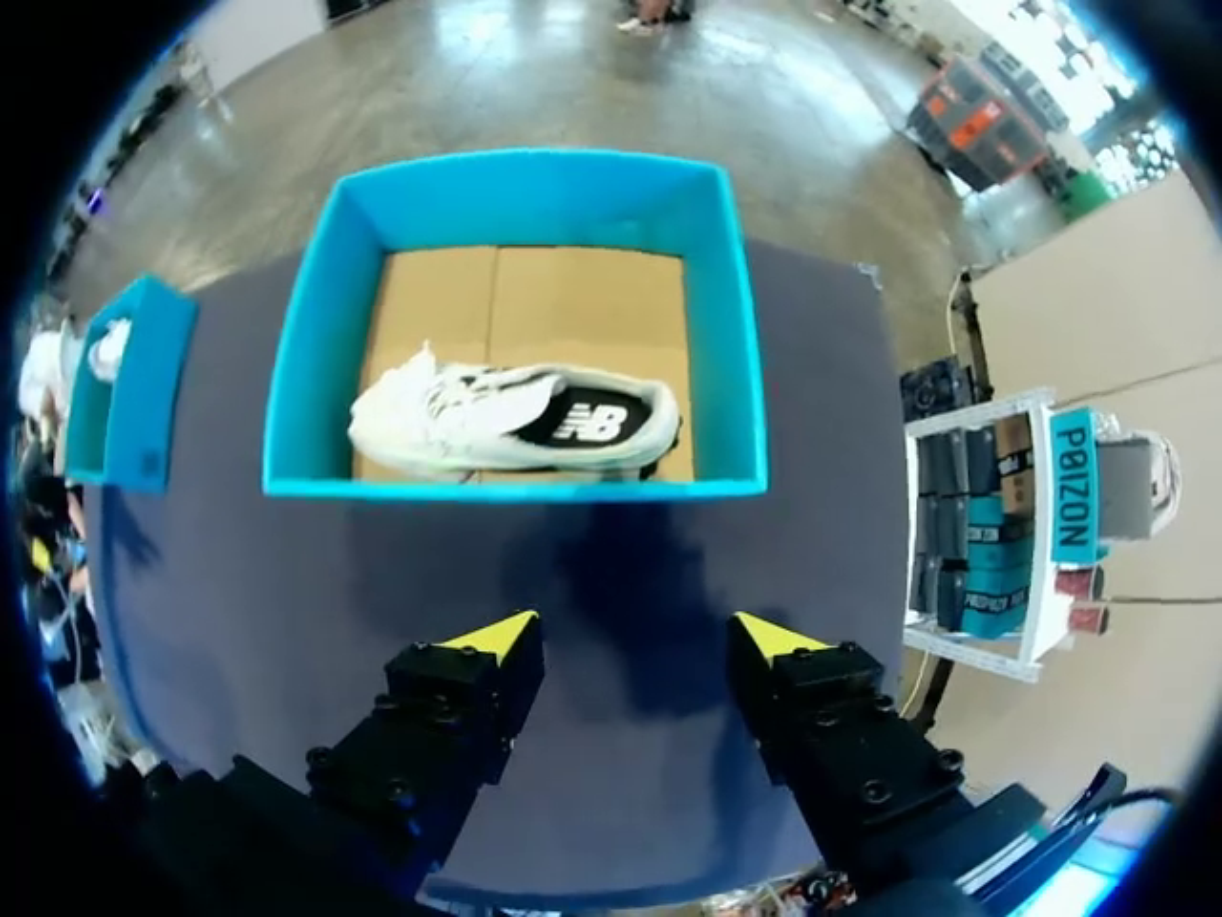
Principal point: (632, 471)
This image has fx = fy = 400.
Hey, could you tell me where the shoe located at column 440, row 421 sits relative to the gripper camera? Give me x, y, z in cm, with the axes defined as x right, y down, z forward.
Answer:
(-14.9, -3.7, 27.6)
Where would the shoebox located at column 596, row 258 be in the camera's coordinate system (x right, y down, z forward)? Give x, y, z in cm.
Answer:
(-4.6, -23.3, 40.0)
